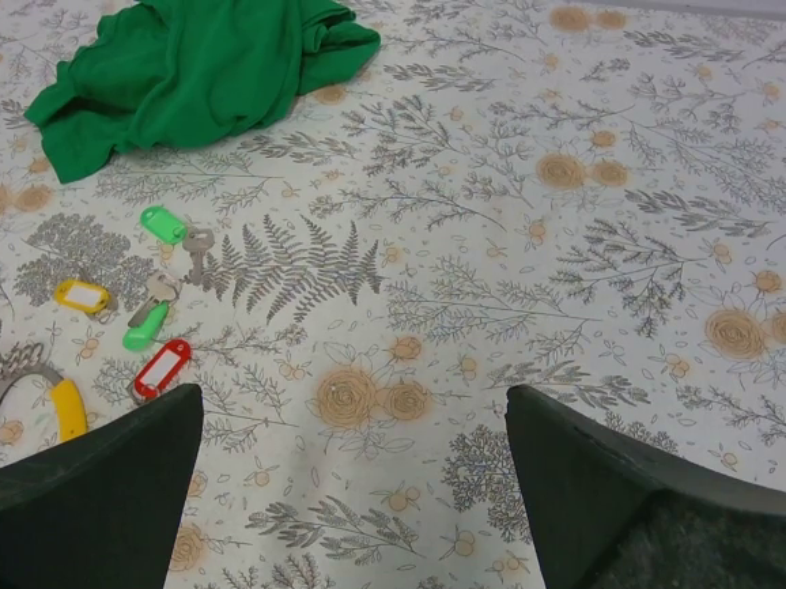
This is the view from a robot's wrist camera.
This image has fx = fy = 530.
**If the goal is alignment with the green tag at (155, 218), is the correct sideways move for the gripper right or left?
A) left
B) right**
A

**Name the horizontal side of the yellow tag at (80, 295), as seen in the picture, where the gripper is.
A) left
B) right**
B

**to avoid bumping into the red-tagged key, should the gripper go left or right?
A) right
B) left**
A

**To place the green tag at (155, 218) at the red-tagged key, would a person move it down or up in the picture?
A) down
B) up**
A

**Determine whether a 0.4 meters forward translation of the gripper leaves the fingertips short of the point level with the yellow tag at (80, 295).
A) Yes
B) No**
B

